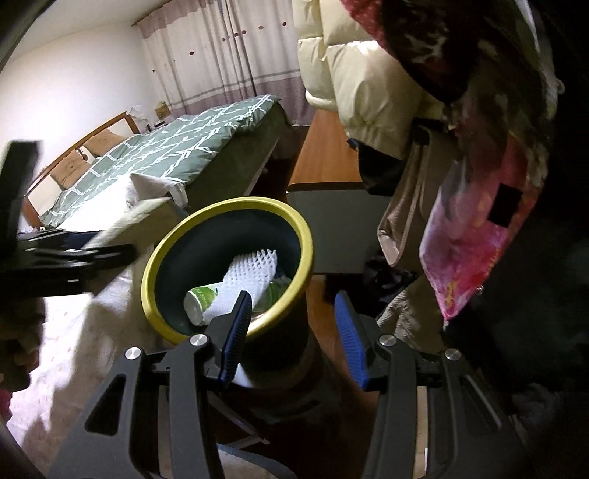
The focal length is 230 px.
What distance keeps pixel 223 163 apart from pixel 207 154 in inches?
4.91

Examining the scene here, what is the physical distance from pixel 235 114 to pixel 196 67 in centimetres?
187.2

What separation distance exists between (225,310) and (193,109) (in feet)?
11.130

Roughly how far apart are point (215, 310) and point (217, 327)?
0.720ft

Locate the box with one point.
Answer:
(122, 221)

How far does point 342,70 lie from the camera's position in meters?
0.192

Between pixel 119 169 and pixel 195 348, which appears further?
pixel 119 169

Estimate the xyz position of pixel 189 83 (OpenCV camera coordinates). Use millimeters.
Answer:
(-1453, -2225, 2385)

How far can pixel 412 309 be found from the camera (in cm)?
30.5

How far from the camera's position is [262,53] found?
2.068 m

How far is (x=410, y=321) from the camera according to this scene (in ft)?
1.046

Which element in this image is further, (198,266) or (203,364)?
(198,266)

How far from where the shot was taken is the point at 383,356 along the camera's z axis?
69mm

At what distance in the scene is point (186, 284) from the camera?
1.097 ft

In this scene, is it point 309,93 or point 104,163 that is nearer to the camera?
point 309,93

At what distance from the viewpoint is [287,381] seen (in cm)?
39.8

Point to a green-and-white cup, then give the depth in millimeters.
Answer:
(201, 299), 294 millimeters

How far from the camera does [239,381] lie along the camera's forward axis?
375 millimetres

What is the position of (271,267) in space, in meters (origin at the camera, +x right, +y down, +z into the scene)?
(-0.031, 0.039, 0.334)

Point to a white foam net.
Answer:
[254, 265]
